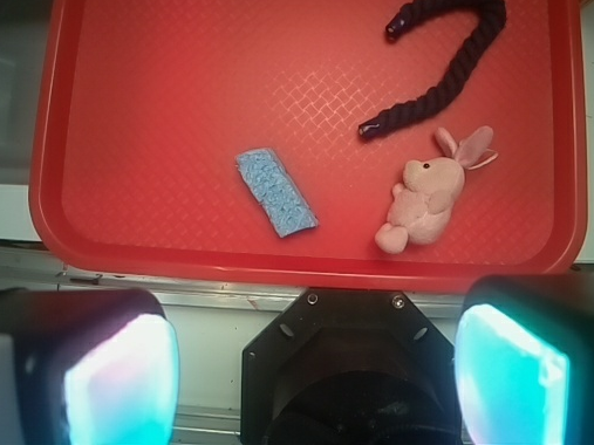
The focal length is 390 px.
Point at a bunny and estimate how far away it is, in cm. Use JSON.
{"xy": [431, 191], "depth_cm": 25.8}
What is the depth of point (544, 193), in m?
0.289
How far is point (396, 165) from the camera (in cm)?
29.1
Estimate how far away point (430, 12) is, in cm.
29.8
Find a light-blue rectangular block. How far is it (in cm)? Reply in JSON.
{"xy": [275, 191], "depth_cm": 26.8}
